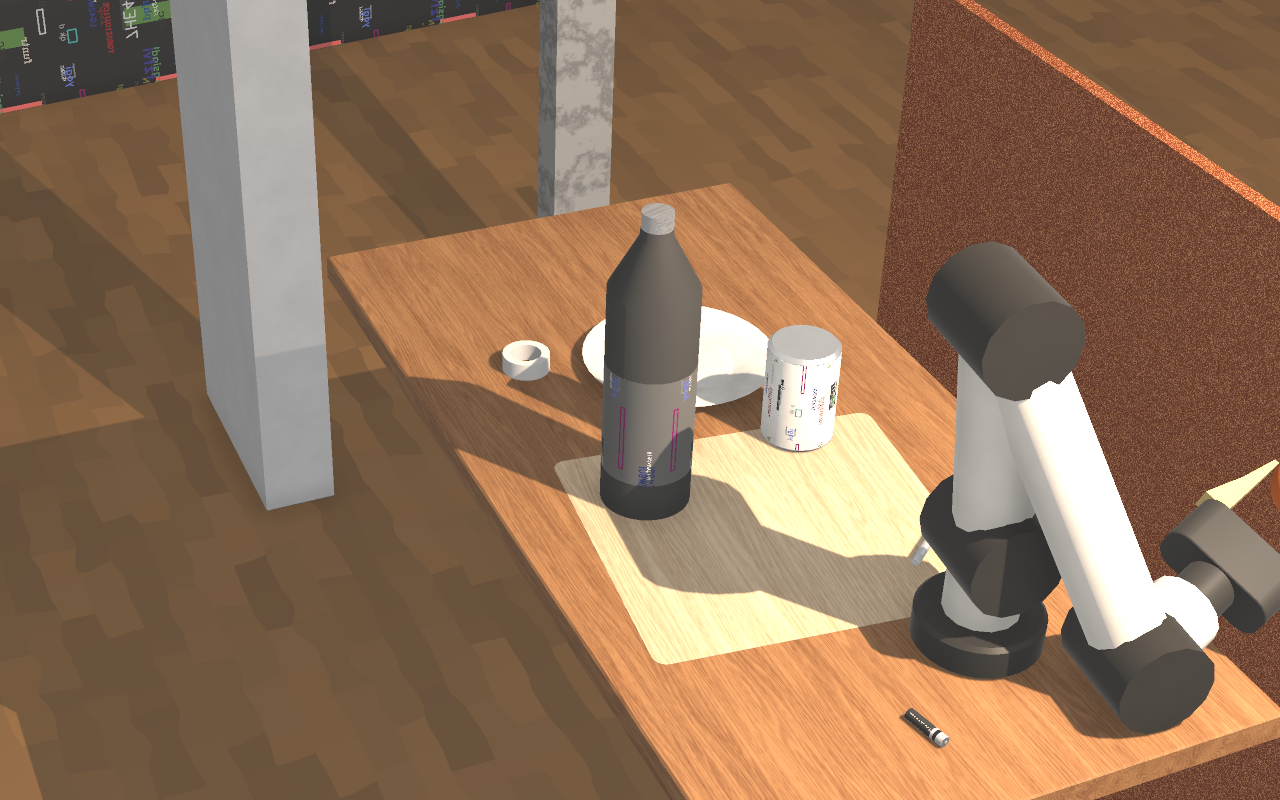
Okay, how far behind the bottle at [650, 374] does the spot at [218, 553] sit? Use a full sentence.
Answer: The range offset of the spot at [218, 553] beyond the bottle at [650, 374] is 1.22 m.
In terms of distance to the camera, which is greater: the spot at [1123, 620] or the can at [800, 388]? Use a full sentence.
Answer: Between the spot at [1123, 620] and the can at [800, 388], the object deeper in the scene is the can at [800, 388].
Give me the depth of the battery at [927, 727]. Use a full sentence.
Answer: The distance between the camera and the battery at [927, 727] comes out to 1.71 m.
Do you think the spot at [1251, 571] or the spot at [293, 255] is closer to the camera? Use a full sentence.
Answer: Of the spot at [1251, 571] and the spot at [293, 255], the one in front from the camera's view is the spot at [1251, 571].
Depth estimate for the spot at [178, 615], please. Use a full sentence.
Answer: In this image, the depth of the spot at [178, 615] is roughly 2.95 m.
